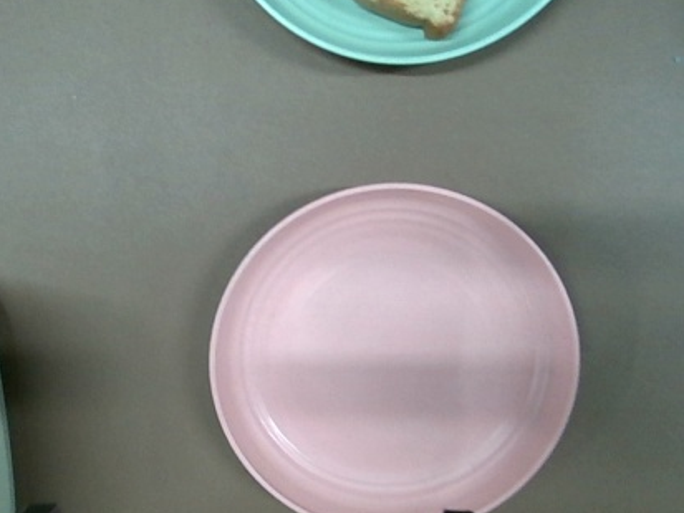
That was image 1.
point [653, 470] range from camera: 380 mm.
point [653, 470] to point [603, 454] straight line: 31 mm.
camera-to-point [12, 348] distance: 364 mm.
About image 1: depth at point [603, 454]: 379 mm.
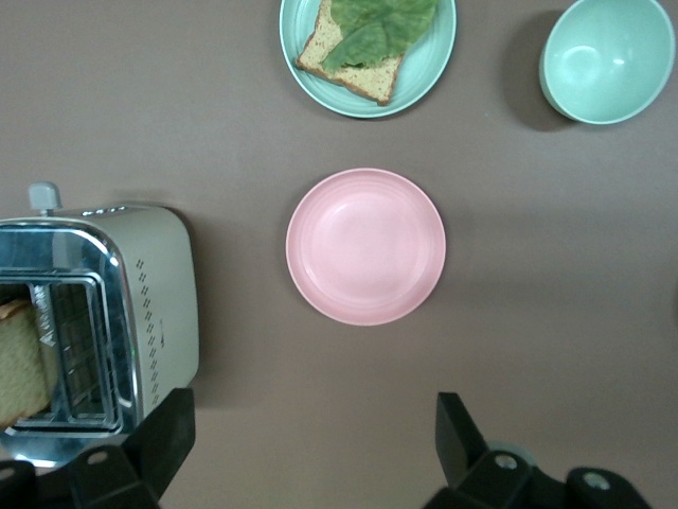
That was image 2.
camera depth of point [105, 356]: 387 mm.
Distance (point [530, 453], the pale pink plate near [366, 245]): 385 mm.
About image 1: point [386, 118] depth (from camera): 354 mm.
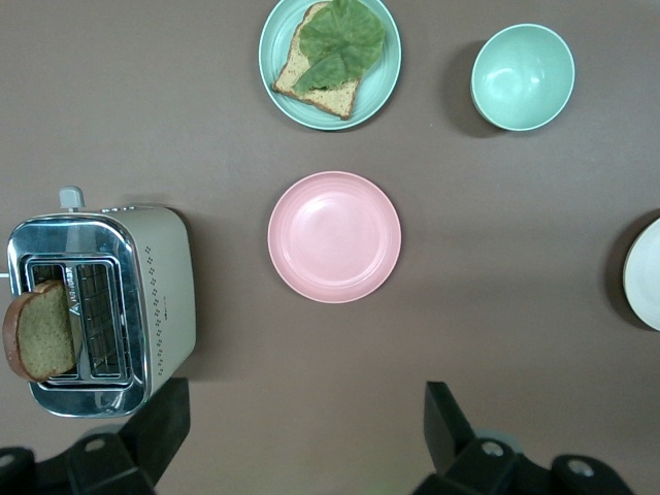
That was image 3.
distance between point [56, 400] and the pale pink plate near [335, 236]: 420 mm.
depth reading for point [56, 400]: 484 mm.
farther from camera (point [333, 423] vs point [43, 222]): Point [333, 423].
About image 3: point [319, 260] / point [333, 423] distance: 279 mm.
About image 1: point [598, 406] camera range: 375 mm.
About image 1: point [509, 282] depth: 357 mm.
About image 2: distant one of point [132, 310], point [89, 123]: Point [89, 123].
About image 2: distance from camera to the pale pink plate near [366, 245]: 532 mm.
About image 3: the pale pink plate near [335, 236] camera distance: 616 mm.
